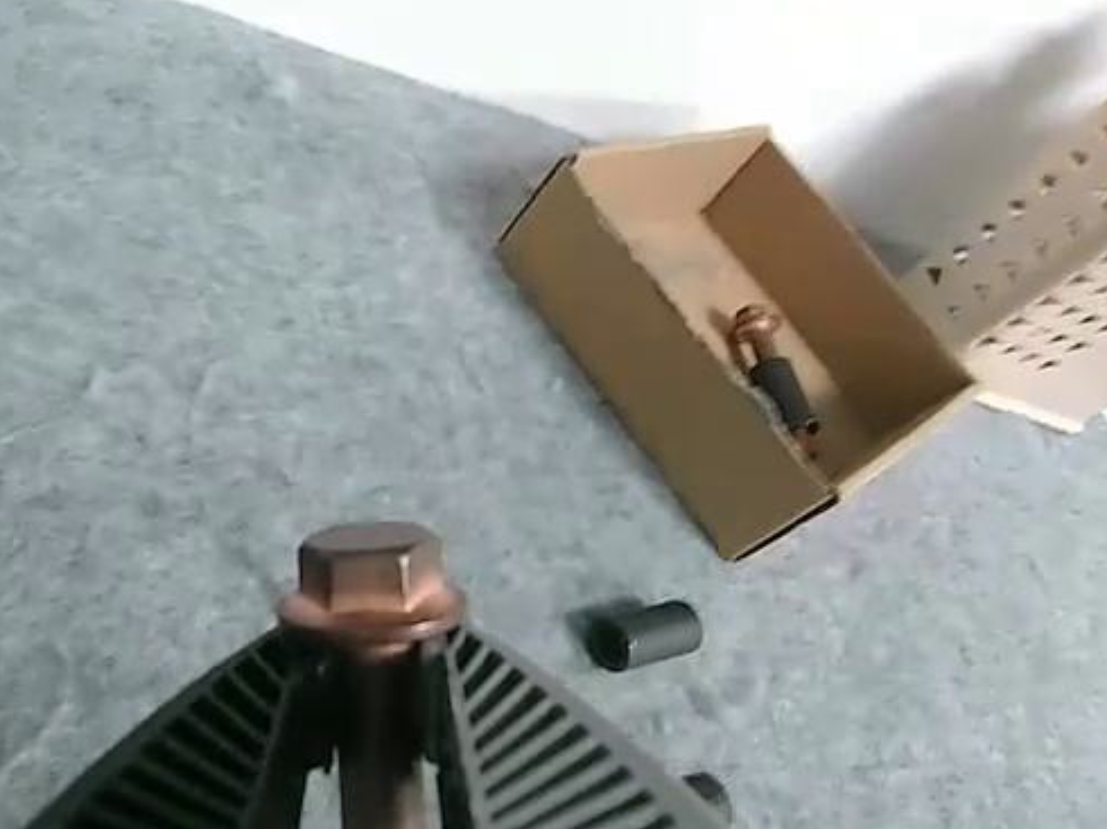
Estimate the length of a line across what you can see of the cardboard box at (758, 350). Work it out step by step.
Actual size ≈ 15.2 cm
Edge pixels: (606, 148), (860, 485)
Size in pixels = √((860 − 606)² + (485 − 148)²) = 422 px
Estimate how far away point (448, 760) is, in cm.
10.4
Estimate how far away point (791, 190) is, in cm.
46.2
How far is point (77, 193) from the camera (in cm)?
31.2
